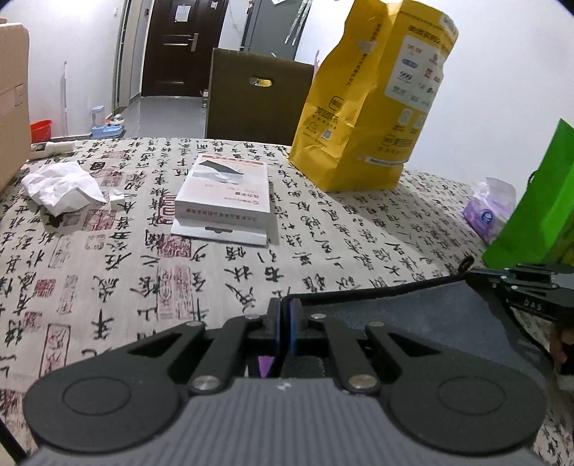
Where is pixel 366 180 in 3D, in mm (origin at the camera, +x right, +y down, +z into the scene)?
(125, -90, 392)

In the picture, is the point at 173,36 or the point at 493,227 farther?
the point at 173,36

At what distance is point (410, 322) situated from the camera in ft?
0.677

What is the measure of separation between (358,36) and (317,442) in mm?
399

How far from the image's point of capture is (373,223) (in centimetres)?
34.6

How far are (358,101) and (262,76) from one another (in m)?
0.724

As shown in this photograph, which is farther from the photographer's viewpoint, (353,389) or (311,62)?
(311,62)

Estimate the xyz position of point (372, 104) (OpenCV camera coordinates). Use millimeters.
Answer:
(110, -170, 296)

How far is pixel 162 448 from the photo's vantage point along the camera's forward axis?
0.034 m

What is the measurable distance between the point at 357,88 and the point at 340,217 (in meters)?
0.176

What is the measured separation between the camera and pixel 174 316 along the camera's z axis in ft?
0.571

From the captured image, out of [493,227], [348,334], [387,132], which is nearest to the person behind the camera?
[348,334]

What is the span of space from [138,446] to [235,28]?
4.494 m

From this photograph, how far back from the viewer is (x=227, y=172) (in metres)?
0.309

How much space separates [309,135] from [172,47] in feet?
13.884

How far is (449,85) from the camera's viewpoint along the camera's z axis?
831 mm

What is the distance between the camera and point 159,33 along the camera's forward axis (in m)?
2.854

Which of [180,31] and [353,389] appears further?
[180,31]

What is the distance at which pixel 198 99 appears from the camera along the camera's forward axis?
11.925ft

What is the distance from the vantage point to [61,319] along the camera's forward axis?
0.138 metres

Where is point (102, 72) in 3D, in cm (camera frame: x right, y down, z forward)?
(-184.3, -167.6, 183.2)

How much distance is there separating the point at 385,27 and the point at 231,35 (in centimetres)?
414.8

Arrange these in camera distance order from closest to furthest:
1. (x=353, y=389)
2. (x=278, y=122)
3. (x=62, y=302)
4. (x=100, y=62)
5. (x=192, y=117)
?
(x=353, y=389), (x=62, y=302), (x=278, y=122), (x=100, y=62), (x=192, y=117)
